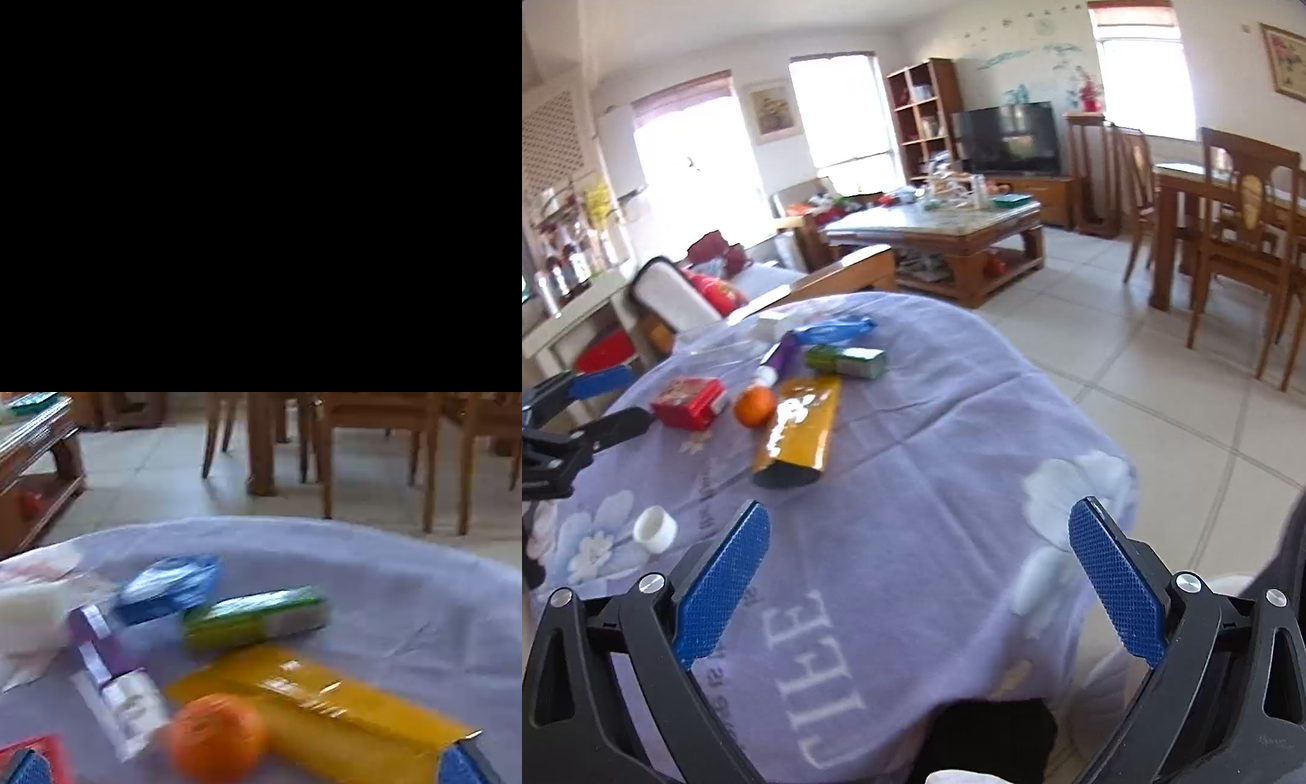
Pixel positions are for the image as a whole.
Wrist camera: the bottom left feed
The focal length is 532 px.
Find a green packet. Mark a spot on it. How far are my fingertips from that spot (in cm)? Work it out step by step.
Where the fingertips would meet: pixel (241, 748), depth ≈ 13.1 cm
Green packet: pixel (257, 616), depth ≈ 28.7 cm
Forward = object depth - fingertip depth = 28.7 - 13.1 = 15.6 cm
Right of the fingertips ≈ 0.8 cm
Down from the fingertips ≈ -3.2 cm
Distance = sqrt(forward^2 + right^2 + down^2) = sqrt(15.6^2 + 0.8^2 + (-3.2)^2) = 15.9 cm
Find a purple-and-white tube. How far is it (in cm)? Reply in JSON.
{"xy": [120, 680], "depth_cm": 25.9}
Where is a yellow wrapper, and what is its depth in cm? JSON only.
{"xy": [343, 731], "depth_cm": 21.7}
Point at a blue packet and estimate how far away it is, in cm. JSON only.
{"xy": [172, 585], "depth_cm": 31.1}
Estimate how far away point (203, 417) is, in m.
3.18
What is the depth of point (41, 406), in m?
1.99
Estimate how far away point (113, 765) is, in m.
0.24
